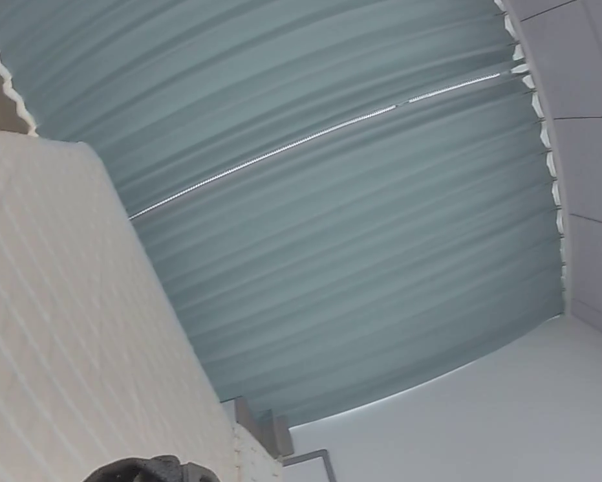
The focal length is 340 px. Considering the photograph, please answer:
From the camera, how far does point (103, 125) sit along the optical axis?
155.5 centimetres

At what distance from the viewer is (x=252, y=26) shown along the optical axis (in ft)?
5.365

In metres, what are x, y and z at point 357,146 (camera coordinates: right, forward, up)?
(0.309, 1.853, 0.495)

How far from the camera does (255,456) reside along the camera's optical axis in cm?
153.4

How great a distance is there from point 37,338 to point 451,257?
2142 mm

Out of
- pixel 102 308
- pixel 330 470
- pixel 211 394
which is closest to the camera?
pixel 102 308

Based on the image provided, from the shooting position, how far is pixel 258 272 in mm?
1873

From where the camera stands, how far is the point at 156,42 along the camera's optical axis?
1.544 meters

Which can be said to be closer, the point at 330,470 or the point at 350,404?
the point at 330,470

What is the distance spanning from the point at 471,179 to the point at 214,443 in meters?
1.988

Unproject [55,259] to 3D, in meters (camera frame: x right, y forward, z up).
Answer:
(-0.589, 0.673, -0.029)

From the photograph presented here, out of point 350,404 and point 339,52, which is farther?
point 350,404

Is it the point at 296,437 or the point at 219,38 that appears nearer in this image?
the point at 219,38

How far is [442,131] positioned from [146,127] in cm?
160.9

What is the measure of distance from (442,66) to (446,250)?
1032 mm

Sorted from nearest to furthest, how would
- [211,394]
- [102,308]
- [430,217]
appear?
1. [102,308]
2. [211,394]
3. [430,217]

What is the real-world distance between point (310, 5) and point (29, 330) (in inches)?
76.46

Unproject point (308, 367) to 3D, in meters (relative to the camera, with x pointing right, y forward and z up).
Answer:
(0.073, 2.062, -0.780)

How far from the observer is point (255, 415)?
2082 millimetres

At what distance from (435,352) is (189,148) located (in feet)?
6.457

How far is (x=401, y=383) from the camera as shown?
2217mm

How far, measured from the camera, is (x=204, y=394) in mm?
1405

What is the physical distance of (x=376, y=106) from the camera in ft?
6.018
